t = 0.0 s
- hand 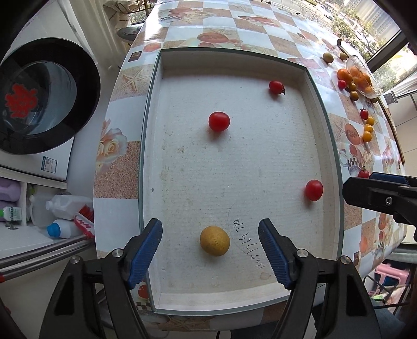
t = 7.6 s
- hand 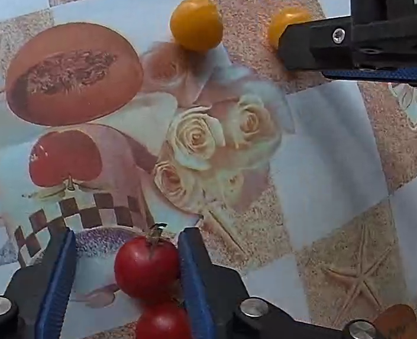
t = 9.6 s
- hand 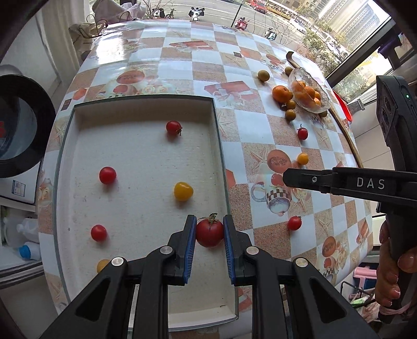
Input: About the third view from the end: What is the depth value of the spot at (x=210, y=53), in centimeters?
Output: 16.0 cm
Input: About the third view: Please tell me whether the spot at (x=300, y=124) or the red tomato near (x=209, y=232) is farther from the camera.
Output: the spot at (x=300, y=124)
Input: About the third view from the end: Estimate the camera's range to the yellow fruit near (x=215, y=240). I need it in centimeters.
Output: 12.7 cm
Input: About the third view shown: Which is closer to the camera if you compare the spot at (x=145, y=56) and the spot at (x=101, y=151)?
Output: the spot at (x=101, y=151)
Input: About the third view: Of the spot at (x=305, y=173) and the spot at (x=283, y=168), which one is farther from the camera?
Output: the spot at (x=283, y=168)
